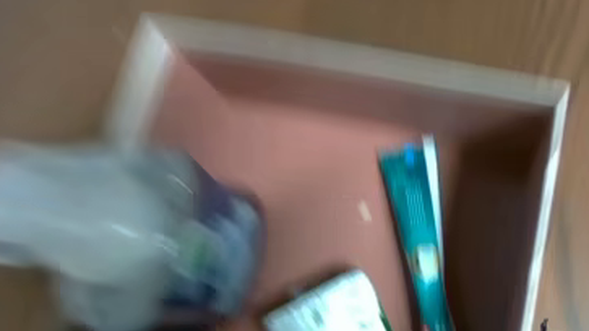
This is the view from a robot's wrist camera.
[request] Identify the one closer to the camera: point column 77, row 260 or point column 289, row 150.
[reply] point column 77, row 260
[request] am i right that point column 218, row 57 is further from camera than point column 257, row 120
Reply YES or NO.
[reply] NO
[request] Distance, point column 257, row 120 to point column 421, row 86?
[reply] approximately 13.1 centimeters
